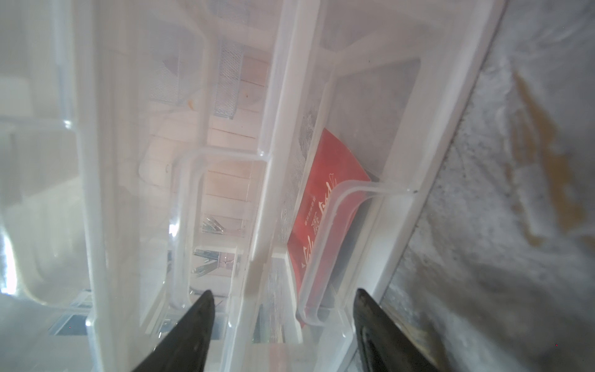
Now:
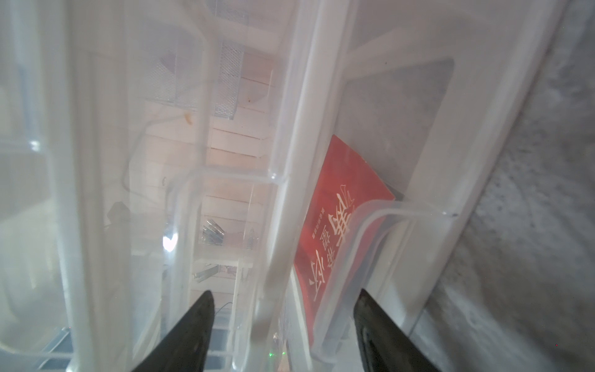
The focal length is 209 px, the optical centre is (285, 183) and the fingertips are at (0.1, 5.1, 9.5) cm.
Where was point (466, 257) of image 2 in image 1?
[424, 225]
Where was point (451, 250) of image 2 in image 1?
[414, 222]
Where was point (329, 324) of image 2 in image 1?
[312, 289]
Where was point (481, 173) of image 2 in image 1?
[434, 156]
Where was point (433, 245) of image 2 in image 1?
[399, 219]
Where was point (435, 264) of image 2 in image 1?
[402, 235]
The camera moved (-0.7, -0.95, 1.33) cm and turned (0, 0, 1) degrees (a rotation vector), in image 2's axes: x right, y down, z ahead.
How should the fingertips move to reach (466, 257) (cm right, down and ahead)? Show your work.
Match in image 1: (424, 225)
Lens distortion: small
With the camera's turn undone = (424, 225) rotated by (0, 0, -1) degrees = (425, 223)
Disparity in x = 425 - 466 = -41 px
Pixels from centre = 425 - 285 = 140 px
Depth = (focal length * move right - pixels from centre * move ahead) / disparity = (209 * (-0.7) - 140 * 1.33) / (-41) = (-146.3 - 186.2) / (-41) = -332.5 / (-41) = 8.1 cm
Right of the camera ~ 7.1 cm
Down from the camera ~ 2.7 cm
From the fingertips = (right, down, depth) - fingertips = (7.1, 2.7, 8.1) - (0.1, 5.1, 9.5) = (7.0, -2.4, -1.4) cm
Between the fingers? no
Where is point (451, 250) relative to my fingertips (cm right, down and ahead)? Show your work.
Match in image 1: (414, 222)
Lens distortion: small
With the camera's turn undone = (414, 222) rotated by (0, 0, -1) degrees = (415, 220)
Disparity in x = 415 - 451 = -36 px
Pixels from centre = 415 - 285 = 130 px
Depth = (focal length * move right - pixels from centre * move ahead) / disparity = (209 * (-0.7) - 130 * 1.33) / (-36) = (-146.3 - 172.9) / (-36) = -319.2 / (-36) = 8.9 cm
Right of the camera ~ 7.1 cm
Down from the camera ~ 2.7 cm
From the fingertips = (right, down, depth) - fingertips = (7.1, 2.7, 8.9) - (0.1, 5.1, 9.5) = (7.0, -2.4, -0.6) cm
Between the fingers? no
